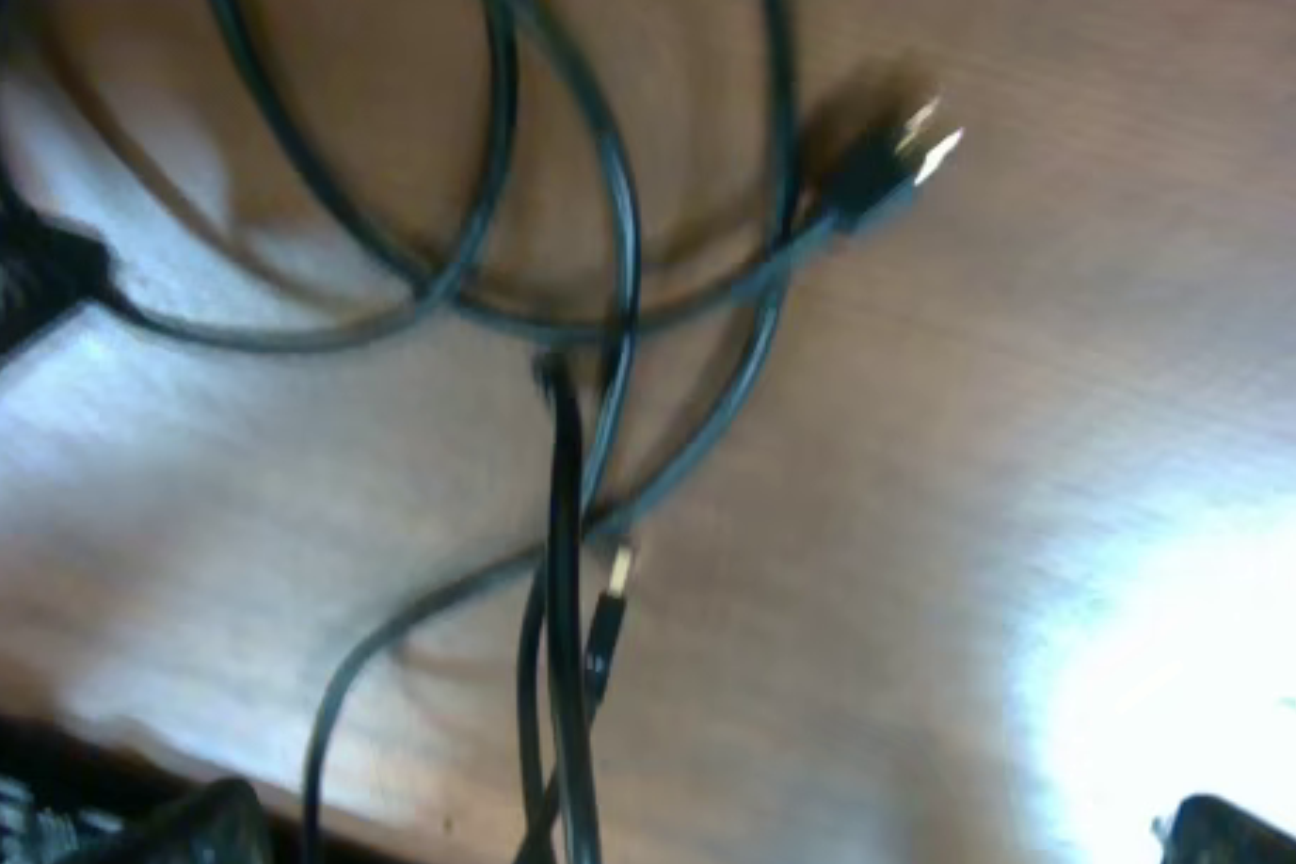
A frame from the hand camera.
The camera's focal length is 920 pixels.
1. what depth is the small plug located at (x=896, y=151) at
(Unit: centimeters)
About 19.0 centimeters.
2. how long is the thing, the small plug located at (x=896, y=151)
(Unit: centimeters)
I'd say 2.9 centimeters.
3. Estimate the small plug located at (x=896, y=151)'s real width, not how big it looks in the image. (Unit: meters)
My estimate is 0.016 meters.
